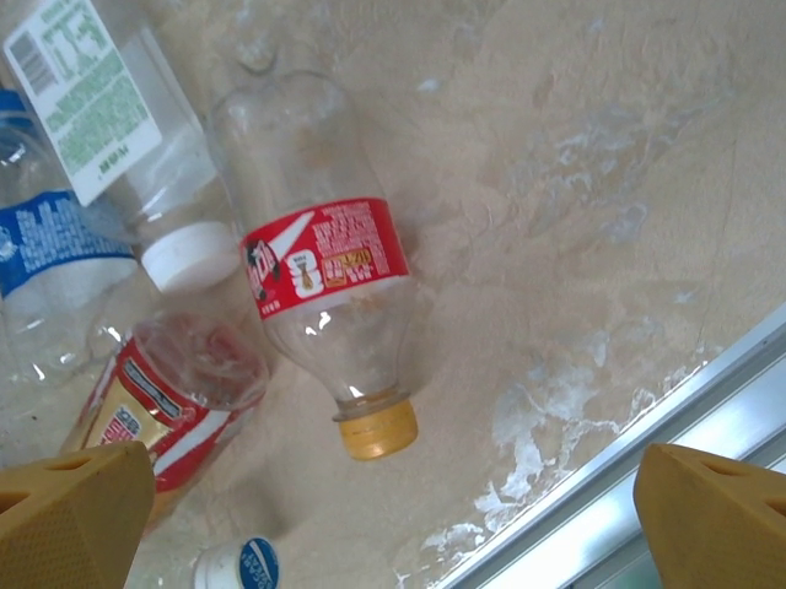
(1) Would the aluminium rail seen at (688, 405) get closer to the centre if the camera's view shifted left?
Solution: no
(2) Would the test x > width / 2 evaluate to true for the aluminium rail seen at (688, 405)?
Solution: yes
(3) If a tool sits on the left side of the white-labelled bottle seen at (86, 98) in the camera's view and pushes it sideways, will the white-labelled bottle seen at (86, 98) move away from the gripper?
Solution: no
